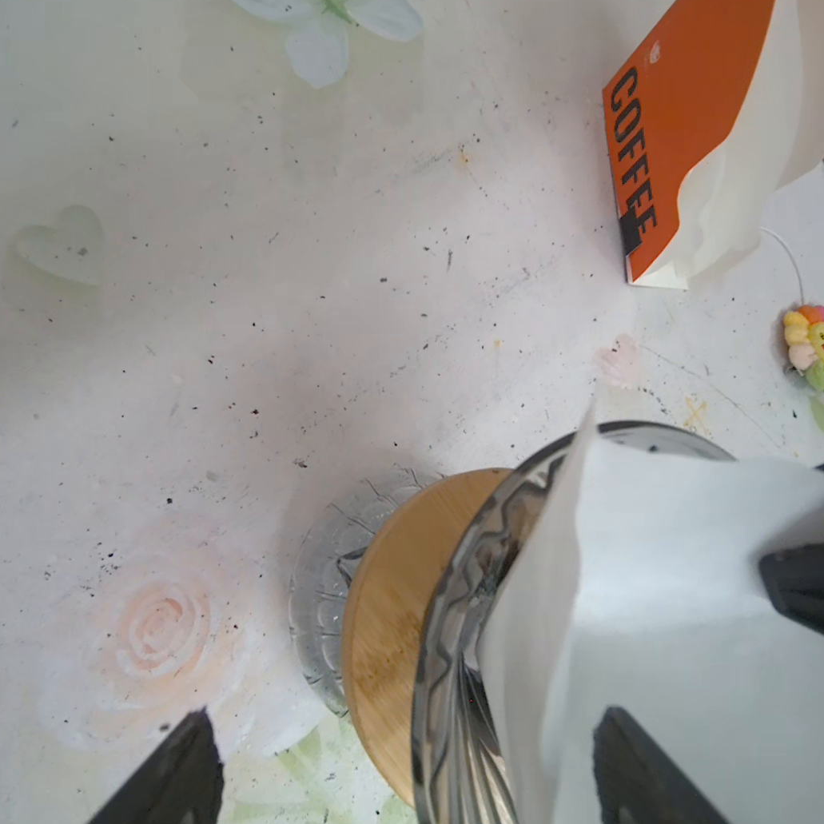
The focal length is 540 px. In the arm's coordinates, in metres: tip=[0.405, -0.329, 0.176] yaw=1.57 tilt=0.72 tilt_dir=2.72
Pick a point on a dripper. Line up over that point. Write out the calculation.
Dripper: pixel (451, 640)
Spot straight below the gripper: (405, 749)
Offset right in the picture: about 0.010 m
Offset up in the picture: about 0.017 m
Picture right, in the arm's axes = (cos(yaw), sin(yaw)) = (cos(1.57), sin(1.57)) = (0.001, 1.000)
Picture up, in the arm's axes = (-sin(yaw), cos(yaw)) = (-1.000, 0.001)
Move = offset right * picture right + offset up * picture up = 0.010 * (0.001, 1.000) + 0.017 * (-1.000, 0.001) = (-0.017, 0.010) m
New position = tip + move = (0.405, -0.329) + (-0.017, 0.010) = (0.388, -0.319) m
Length of the move = sqrt((-0.017)^2 + 0.010^2) = 0.01972 m
Lined up before moving (within 0.02 m)? 0.01972 < 0.02, so yes
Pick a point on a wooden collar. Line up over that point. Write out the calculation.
Wooden collar: pixel (391, 608)
Spot straight below the gripper: (405, 749)
Offset right in the picture: about 0.015 m (measured parallel to the ground, though from here the point appears left of the landing spot)
Offset up in the picture: about 0.016 m
Picture right, in the arm's axes = (cos(yaw), sin(yaw)) = (cos(1.57), sin(1.57)) = (0.001, 1.000)
Picture up, in the arm's axes = (-sin(yaw), cos(yaw)) = (-1.000, 0.001)
Move = offset right * picture right + offset up * picture up = 0.015 * (0.001, 1.000) + 0.016 * (-1.000, 0.001) = (-0.016, 0.015) m
New position = tip + move = (0.405, -0.329) + (-0.016, 0.015) = (0.389, -0.314) m
Length of the move = sqrt((-0.016)^2 + 0.015^2) = 0.022 m
Lined up before moving (within 0.02 m)? 0.022 >= 0.02, so no
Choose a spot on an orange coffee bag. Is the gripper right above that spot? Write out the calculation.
Orange coffee bag: pixel (682, 117)
Spot straight below the gripper: (405, 749)
Offset right in the picture: about 0.194 m
Offset up in the picture: about 0.243 m
Picture right, in the arm's axes = (cos(yaw), sin(yaw)) = (cos(1.57), sin(1.57)) = (0.001, 1.000)
Picture up, in the arm's axes = (-sin(yaw), cos(yaw)) = (-1.000, 0.001)
Move = offset right * picture right + offset up * picture up = 0.194 * (0.001, 1.000) + 0.243 * (-1.000, 0.001) = (-0.243, 0.194) m
New position = tip + move = (0.405, -0.329) + (-0.243, 0.194) = (0.162, -0.135) m
Length of the move = sqrt((-0.243)^2 + 0.194^2) = 0.311 m
Lined up (within 0.02 m)? 0.311 >= 0.02, so no
